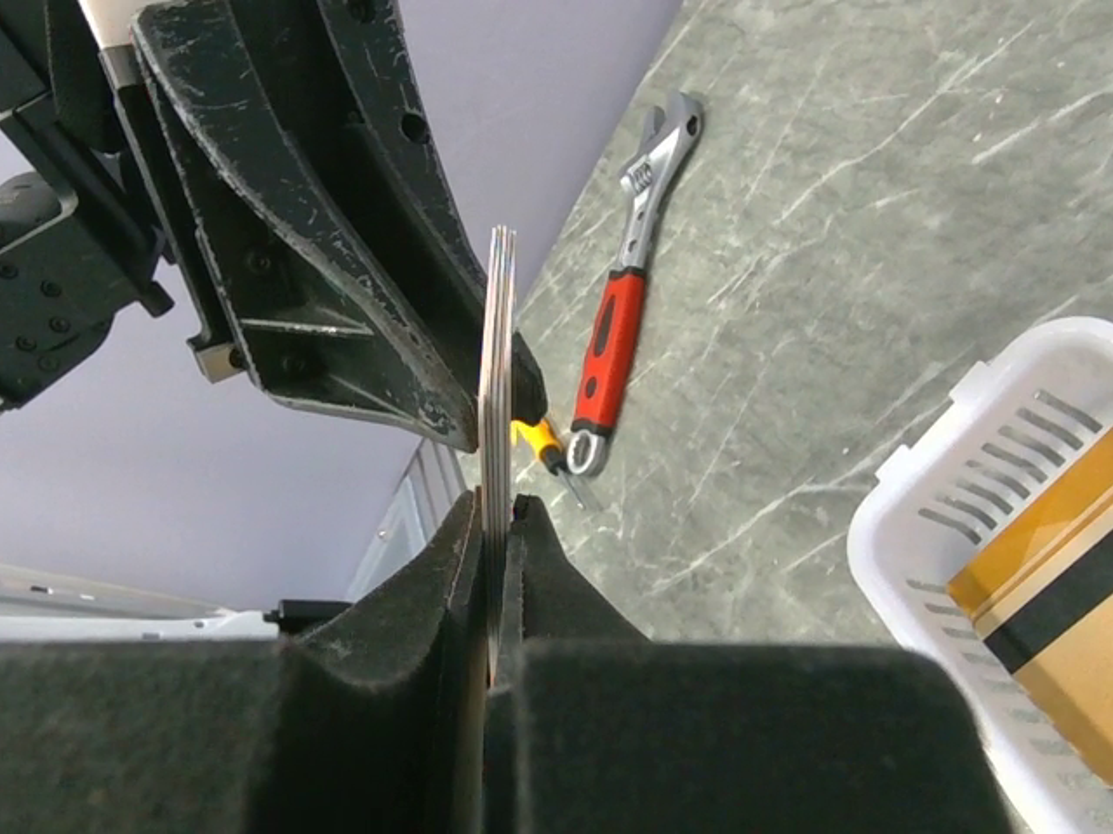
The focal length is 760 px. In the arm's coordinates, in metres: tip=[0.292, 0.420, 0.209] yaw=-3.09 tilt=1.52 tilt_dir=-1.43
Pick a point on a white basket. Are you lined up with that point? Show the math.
White basket: pixel (1037, 400)
Going straight down, the gripper lands at: (1014, 652)
Error right in the image ≈ 0.041 m
Error up in the image ≈ 0.064 m
Image right, in the arm's axes = (cos(yaw), sin(yaw)) = (cos(-3.09), sin(-3.09)) = (-0.999, -0.052)
Image up, in the arm's axes = (-sin(yaw), cos(yaw)) = (0.052, -0.999)
Move = error right * image right + error up * image up = 0.041 * (-0.999, -0.052) + 0.064 * (0.052, -0.999) = (-0.038, -0.066) m
Goal = tip + move = (0.292, 0.420) + (-0.038, -0.066) = (0.254, 0.354) m
Distance to move = sqrt((-0.038)^2 + (-0.066)^2) = 0.076 m
Lined up (within 0.02 m)? 0.076 >= 0.02, so no
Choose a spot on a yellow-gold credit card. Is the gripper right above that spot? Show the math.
Yellow-gold credit card: pixel (1105, 595)
Going straight down, the gripper lands at: (1014, 652)
Error right in the image ≈ 0.031 m
Error up in the image ≈ 0.009 m
Image right, in the arm's axes = (cos(yaw), sin(yaw)) = (cos(-3.09), sin(-3.09)) = (-0.999, -0.052)
Image up, in the arm's axes = (-sin(yaw), cos(yaw)) = (0.052, -0.999)
Move = error right * image right + error up * image up = 0.031 * (-0.999, -0.052) + 0.009 * (0.052, -0.999) = (-0.031, -0.011) m
Goal = tip + move = (0.292, 0.420) + (-0.031, -0.011) = (0.261, 0.409) m
Distance to move = sqrt((-0.031)^2 + (-0.011)^2) = 0.033 m
Lined up (within 0.02 m)? 0.033 >= 0.02, so no
